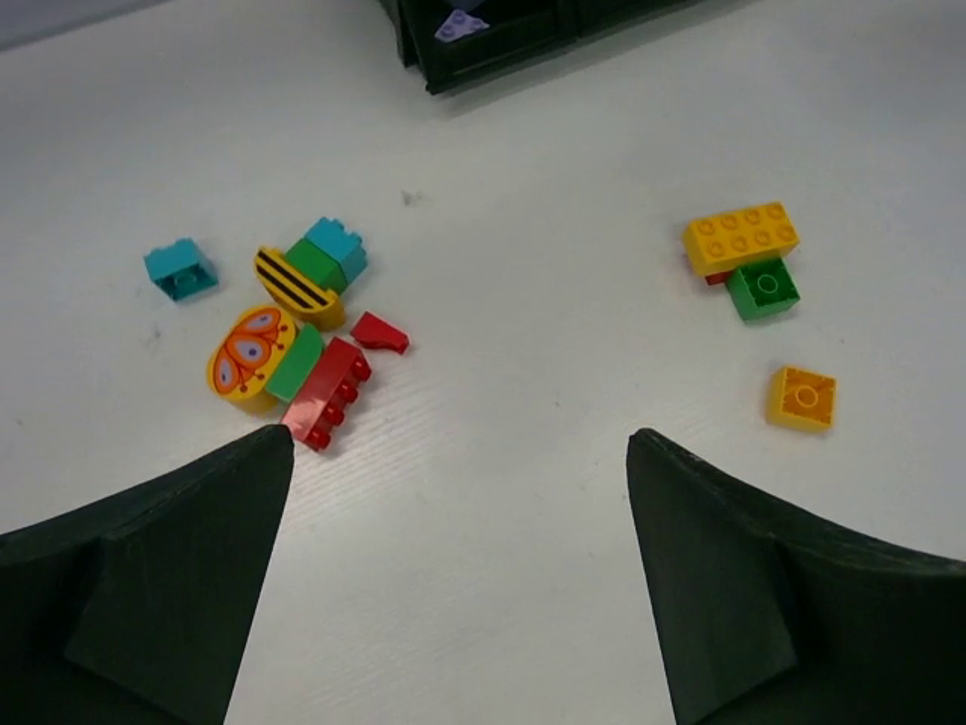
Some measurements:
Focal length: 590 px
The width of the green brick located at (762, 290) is 38mm.
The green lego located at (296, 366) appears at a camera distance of 342mm.
